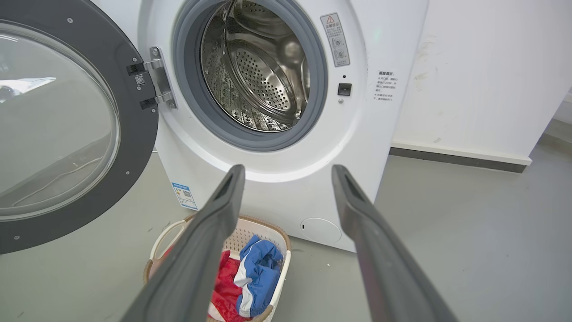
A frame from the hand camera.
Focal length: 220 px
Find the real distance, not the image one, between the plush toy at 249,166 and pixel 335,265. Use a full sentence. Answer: I can't answer that: there isn't a plush toy in the photo.
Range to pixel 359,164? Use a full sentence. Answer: From the lens, pixel 359,164 is about 0.448 m away.
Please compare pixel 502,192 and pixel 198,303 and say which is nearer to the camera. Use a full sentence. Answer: Between pixel 198,303 and pixel 502,192, the nearer to the camera turns out to be pixel 198,303.
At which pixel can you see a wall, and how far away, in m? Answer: 482,67, 0.751 m
